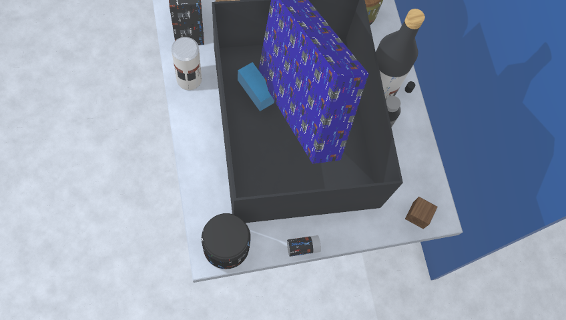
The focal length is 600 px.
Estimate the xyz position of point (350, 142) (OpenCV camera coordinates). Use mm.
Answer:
(142, -37, 1264)

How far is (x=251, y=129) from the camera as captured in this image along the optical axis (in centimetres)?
125.5

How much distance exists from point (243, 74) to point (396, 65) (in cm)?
31.8

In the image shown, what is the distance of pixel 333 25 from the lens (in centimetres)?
128.8

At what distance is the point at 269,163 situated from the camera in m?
1.23

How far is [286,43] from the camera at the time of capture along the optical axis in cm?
113.0

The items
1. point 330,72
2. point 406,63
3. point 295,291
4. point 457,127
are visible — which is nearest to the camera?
point 330,72

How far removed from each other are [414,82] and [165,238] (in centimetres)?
105.0

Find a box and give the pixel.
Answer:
(187, 19)

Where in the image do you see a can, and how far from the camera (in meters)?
(187, 63), 1.163 meters

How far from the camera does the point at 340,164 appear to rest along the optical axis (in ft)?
4.09

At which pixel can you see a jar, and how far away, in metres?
(225, 241), 1.072 metres

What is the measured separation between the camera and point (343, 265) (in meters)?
2.02

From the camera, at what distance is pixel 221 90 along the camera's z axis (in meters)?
1.10

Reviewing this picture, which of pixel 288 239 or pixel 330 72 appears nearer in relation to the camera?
pixel 330 72

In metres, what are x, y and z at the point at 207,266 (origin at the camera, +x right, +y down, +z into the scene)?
(-0.144, 0.204, 1.154)

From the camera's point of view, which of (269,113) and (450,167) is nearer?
(269,113)

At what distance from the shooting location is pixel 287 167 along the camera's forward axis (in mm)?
1233

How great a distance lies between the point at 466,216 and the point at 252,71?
2.597 ft

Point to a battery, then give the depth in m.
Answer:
(304, 245), 1.151 m

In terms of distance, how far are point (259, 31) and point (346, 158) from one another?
1.066 feet
